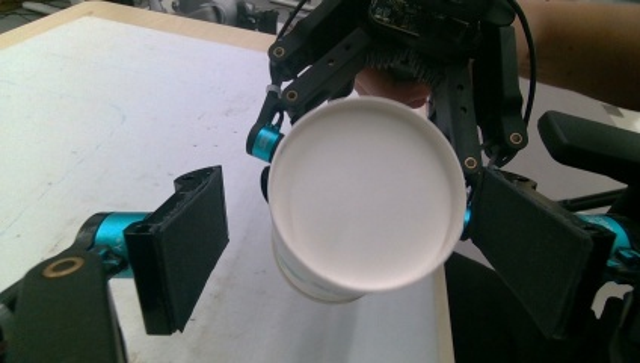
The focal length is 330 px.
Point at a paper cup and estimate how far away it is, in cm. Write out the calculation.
Pixel: (367, 191)
Endpoints: (271, 207), (463, 188)
Span in pixels = sqrt((463 - 271)^2 + (207 - 188)^2) = 193 px
True span ≈ 5.3 cm
Distance from the camera = focal length * true span / span in pixels = 330 * 5.3 / 193 = 9.1 cm
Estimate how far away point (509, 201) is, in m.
0.086
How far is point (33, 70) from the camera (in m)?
0.363
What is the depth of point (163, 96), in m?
0.363
